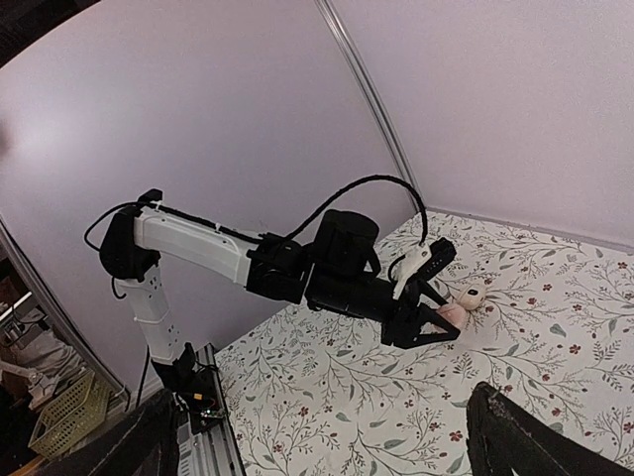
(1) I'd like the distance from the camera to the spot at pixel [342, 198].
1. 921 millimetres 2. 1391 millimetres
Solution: 1. 921 millimetres
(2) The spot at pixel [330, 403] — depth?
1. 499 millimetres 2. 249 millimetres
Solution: 1. 499 millimetres
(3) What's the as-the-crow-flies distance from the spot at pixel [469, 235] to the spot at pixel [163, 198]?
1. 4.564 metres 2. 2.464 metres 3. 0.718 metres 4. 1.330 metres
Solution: 3. 0.718 metres
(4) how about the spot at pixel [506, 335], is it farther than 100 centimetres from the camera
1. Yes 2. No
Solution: 2. No
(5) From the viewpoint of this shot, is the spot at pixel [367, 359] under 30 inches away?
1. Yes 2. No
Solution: 1. Yes
